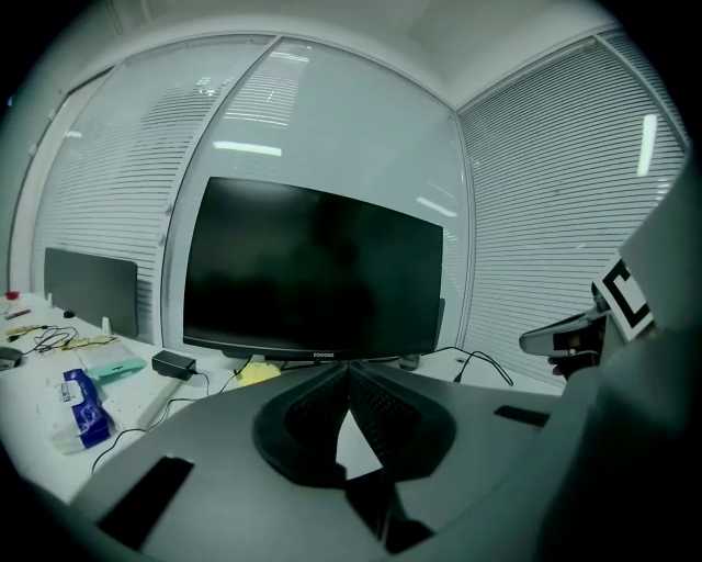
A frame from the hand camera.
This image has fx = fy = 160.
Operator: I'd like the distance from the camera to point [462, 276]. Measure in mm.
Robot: 743
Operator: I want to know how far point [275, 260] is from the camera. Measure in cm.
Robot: 29.5
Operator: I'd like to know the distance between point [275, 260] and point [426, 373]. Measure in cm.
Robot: 52.9
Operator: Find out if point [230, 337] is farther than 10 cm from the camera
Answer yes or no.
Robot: yes
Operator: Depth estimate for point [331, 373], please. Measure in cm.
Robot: 8.8
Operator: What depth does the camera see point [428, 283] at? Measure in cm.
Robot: 39.4
